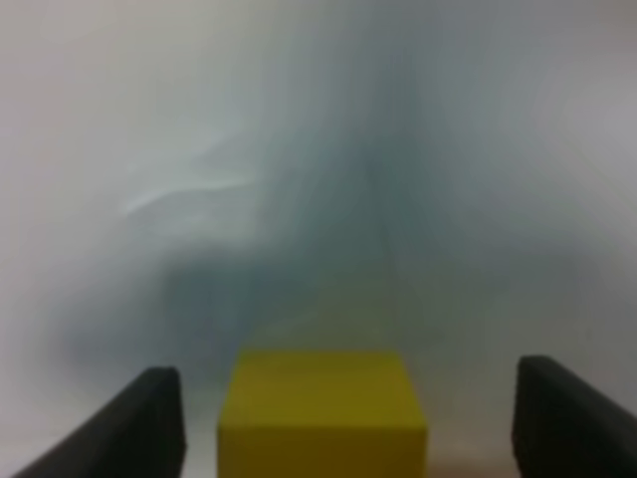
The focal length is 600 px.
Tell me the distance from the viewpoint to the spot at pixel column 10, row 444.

14.4 centimetres

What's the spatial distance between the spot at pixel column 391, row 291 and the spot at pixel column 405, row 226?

1.6 centimetres

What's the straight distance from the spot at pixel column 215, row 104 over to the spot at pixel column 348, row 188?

3.4 centimetres

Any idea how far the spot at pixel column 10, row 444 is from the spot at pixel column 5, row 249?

4.7 centimetres

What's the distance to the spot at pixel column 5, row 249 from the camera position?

13.7 centimetres

